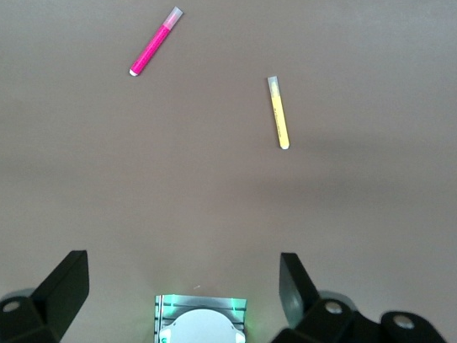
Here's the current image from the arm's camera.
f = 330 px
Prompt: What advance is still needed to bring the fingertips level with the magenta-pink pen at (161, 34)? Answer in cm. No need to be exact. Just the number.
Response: 40

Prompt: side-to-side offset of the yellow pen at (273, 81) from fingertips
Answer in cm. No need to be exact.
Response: right by 13

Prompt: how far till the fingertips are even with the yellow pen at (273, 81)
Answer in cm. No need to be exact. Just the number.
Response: 42

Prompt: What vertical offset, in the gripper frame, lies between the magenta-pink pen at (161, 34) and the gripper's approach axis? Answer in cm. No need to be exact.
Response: up by 19

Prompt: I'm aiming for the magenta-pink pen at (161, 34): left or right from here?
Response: left

